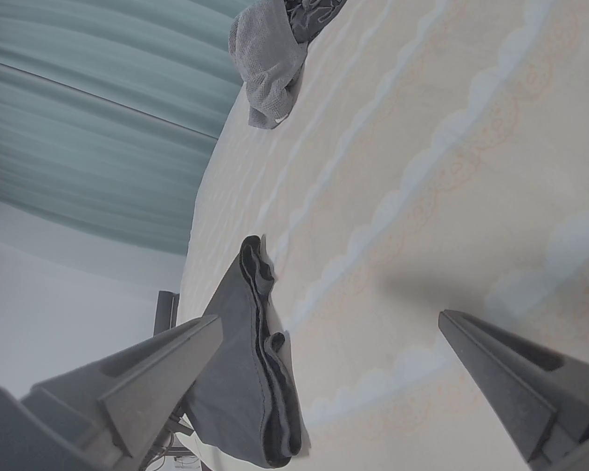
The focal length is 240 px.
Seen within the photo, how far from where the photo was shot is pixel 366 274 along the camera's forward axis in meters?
0.139

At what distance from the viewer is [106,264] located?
7.226ft

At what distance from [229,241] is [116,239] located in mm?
2632

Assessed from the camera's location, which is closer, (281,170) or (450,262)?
(450,262)

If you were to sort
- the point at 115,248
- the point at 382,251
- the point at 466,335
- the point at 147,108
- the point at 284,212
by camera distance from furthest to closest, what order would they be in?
the point at 115,248 → the point at 147,108 → the point at 284,212 → the point at 382,251 → the point at 466,335

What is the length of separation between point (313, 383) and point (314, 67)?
34.7 centimetres

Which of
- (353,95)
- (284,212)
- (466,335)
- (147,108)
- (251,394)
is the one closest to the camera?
(466,335)

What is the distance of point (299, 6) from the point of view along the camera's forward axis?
0.923 feet

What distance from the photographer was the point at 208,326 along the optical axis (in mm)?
94

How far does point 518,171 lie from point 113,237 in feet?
10.002

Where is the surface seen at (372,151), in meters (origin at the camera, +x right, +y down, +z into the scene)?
(0.052, -0.056, 0.151)

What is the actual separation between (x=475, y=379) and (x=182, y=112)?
5.934 feet

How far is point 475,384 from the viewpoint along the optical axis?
73 millimetres

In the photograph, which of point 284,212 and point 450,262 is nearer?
point 450,262

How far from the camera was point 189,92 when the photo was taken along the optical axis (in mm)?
1324

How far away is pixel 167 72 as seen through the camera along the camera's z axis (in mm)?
1199

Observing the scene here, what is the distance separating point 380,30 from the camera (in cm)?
16.0

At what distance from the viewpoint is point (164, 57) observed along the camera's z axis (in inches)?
44.15

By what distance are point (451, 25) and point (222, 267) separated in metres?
0.468

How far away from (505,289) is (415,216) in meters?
0.056

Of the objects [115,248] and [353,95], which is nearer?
[353,95]

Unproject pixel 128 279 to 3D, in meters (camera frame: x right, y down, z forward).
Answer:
(-1.707, 0.490, 2.265)

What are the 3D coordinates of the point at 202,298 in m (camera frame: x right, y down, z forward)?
(-0.227, 0.158, 0.589)
